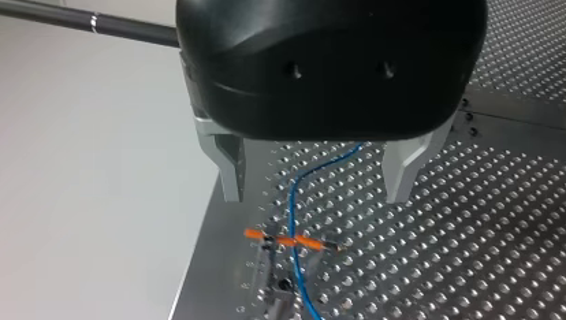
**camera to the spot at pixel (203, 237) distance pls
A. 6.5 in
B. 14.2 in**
B

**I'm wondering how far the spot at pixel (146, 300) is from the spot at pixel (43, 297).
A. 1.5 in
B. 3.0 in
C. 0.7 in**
B

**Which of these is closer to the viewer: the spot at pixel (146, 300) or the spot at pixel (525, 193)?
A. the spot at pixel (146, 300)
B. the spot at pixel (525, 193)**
A

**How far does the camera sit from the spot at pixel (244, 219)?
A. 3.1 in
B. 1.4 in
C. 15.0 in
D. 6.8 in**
C

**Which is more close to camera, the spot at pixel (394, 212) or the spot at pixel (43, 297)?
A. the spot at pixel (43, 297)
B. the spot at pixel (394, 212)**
A

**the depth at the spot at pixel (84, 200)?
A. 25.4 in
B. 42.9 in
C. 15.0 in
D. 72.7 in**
C

